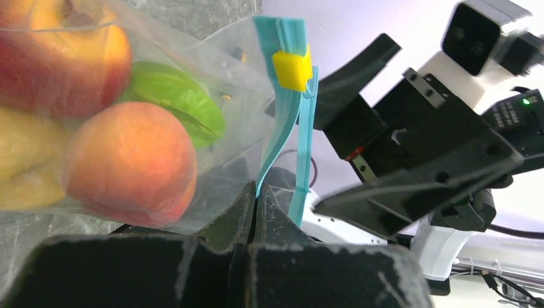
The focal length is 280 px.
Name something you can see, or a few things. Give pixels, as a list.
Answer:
- red apple (58, 52)
- yellow slider (293, 70)
- teal zipper (301, 147)

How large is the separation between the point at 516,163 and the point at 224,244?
18.9 centimetres

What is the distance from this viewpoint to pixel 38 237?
23.8 centimetres

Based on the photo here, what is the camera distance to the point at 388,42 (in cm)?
22.7

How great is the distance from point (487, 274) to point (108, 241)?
725 mm

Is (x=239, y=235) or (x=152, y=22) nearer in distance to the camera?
(x=239, y=235)

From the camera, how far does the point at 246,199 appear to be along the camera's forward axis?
0.113 meters

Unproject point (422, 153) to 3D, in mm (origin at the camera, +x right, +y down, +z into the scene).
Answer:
(113, -2, 206)

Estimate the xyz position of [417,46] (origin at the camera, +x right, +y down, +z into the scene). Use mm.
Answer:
(298, -222, 559)

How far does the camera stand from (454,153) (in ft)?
0.579

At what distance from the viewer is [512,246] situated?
63.2cm

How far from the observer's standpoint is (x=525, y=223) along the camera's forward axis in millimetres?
631

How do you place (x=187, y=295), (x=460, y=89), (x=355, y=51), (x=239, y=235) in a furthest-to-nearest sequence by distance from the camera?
(x=355, y=51)
(x=460, y=89)
(x=239, y=235)
(x=187, y=295)

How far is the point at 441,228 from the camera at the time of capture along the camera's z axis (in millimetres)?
362

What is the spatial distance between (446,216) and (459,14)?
0.201 metres

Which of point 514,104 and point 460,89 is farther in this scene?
point 514,104

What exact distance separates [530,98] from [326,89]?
0.541 feet

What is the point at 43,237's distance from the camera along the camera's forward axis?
242 mm
